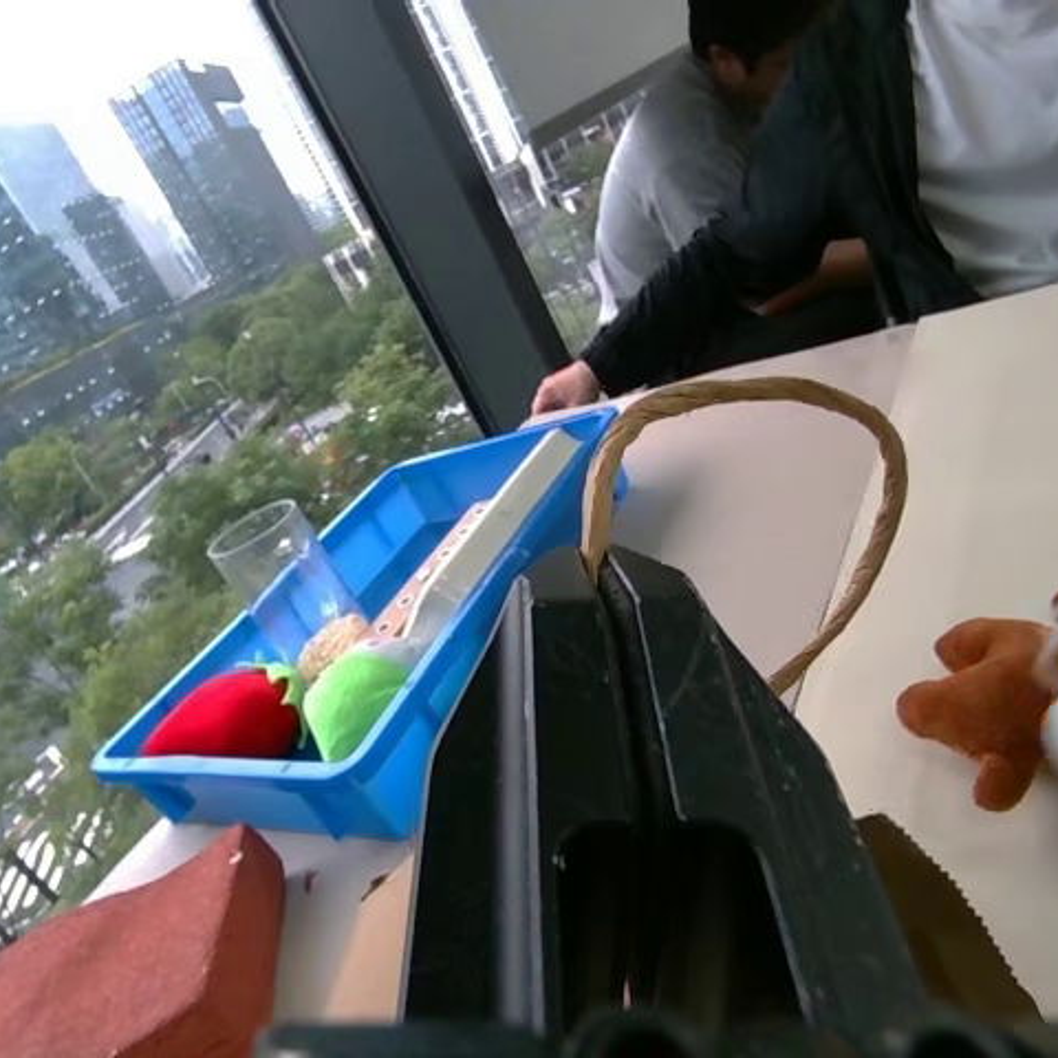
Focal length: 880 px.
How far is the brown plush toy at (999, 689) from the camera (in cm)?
27.2
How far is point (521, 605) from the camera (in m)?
0.08
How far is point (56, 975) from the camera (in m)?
0.38
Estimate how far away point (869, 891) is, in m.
0.06
